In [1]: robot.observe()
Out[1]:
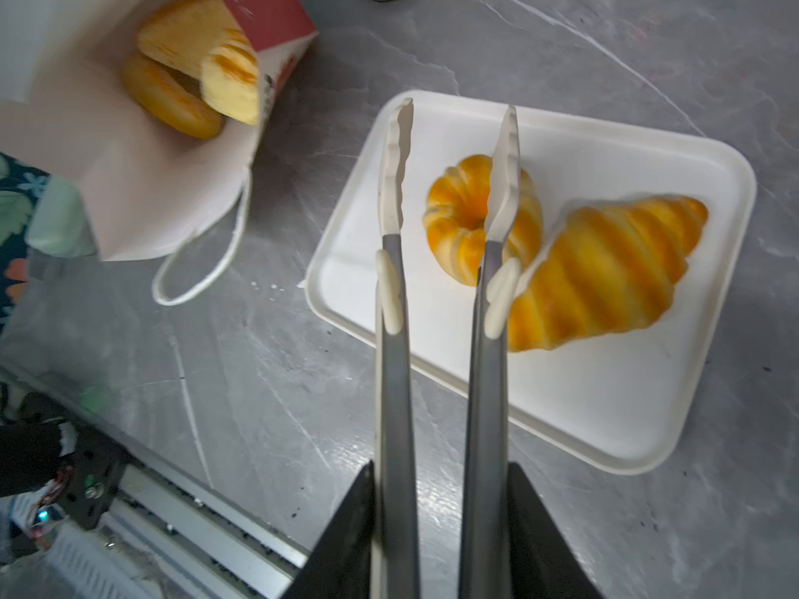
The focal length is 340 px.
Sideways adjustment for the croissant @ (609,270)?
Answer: Around 10.2 centimeters right.
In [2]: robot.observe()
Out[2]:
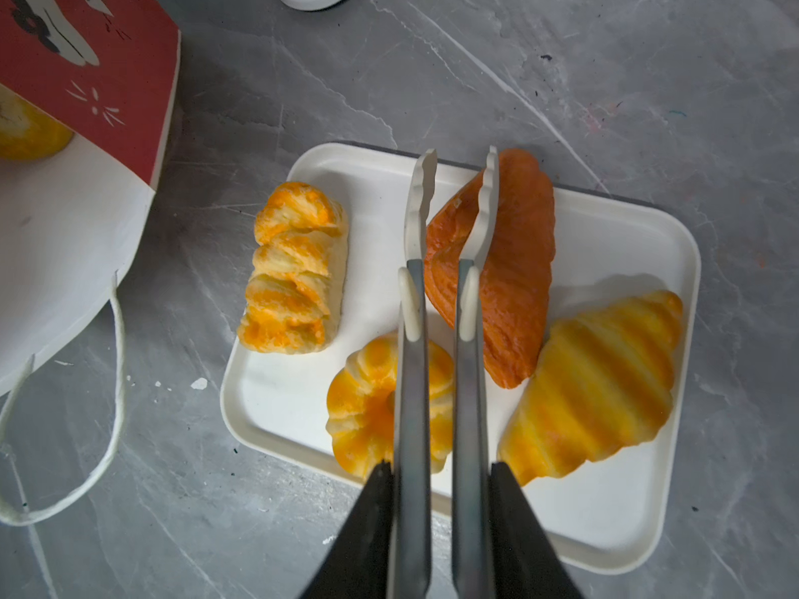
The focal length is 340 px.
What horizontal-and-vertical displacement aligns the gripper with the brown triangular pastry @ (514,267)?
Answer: Move 4.8 centimeters right and 0.4 centimeters up.
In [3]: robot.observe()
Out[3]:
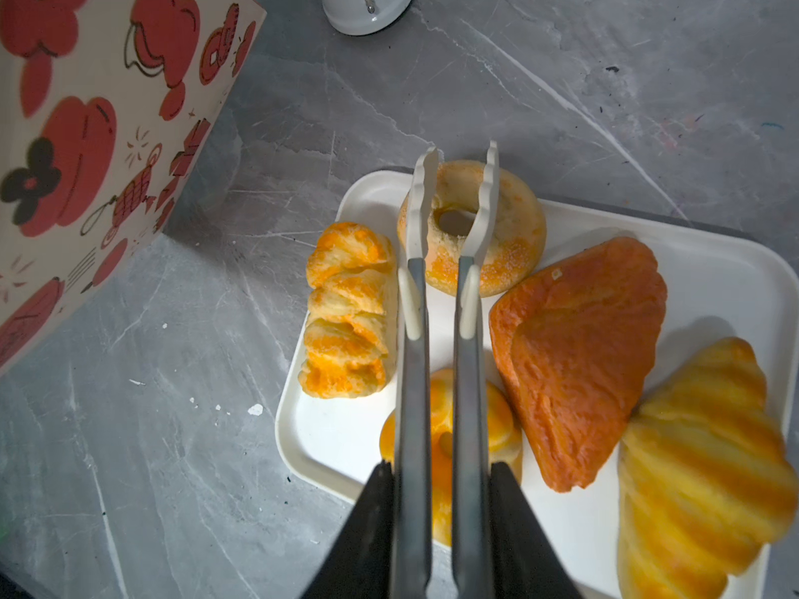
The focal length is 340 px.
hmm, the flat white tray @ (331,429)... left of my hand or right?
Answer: Confirmed: left.
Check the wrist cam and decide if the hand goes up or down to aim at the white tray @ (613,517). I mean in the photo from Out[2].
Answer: The gripper should go down.
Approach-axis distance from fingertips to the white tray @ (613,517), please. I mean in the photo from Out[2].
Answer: Approx. 6.8 centimeters.
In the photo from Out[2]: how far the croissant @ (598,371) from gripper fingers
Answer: That's about 13.5 centimeters.
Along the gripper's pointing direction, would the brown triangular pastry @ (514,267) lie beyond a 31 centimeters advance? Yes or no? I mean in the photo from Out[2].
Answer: no
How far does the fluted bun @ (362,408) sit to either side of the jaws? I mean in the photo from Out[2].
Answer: Approximately 4.4 centimeters left.
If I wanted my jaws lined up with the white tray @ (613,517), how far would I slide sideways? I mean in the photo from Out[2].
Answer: Should be 11.3 centimeters right.
